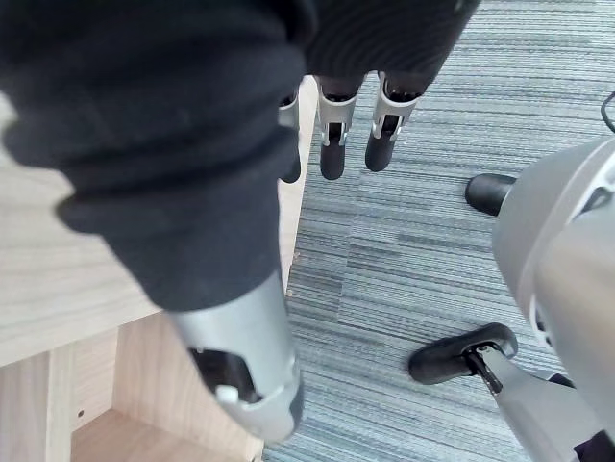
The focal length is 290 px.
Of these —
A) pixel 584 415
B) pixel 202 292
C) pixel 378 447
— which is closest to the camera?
pixel 202 292

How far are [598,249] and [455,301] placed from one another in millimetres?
406

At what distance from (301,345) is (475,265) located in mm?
373

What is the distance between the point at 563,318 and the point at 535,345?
1.413 feet

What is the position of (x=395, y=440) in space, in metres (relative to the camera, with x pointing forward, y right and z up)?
(0.577, 0.192, -0.394)

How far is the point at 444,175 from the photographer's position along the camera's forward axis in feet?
1.76

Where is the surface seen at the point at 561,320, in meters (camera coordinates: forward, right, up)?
(0.182, 0.166, -0.051)

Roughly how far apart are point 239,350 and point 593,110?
0.69m

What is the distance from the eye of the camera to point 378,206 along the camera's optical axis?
0.57 metres

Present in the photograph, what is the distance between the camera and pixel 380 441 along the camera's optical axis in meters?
0.58

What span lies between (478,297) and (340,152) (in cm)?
48.4

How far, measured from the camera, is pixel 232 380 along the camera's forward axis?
0.201 ft

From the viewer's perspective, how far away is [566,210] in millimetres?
188

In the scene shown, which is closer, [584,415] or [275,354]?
[275,354]

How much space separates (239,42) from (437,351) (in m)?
0.60

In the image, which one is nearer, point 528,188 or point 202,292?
point 202,292

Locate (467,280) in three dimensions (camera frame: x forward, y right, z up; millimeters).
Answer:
(532, 307, -72)

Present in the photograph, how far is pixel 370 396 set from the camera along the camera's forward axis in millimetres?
587

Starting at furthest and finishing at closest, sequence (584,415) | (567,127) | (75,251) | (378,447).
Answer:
(378,447) → (567,127) → (584,415) → (75,251)

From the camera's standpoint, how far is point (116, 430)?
0.60 m

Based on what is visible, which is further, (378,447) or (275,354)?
(378,447)

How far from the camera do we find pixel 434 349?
1.763 ft

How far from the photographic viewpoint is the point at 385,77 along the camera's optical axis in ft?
0.33
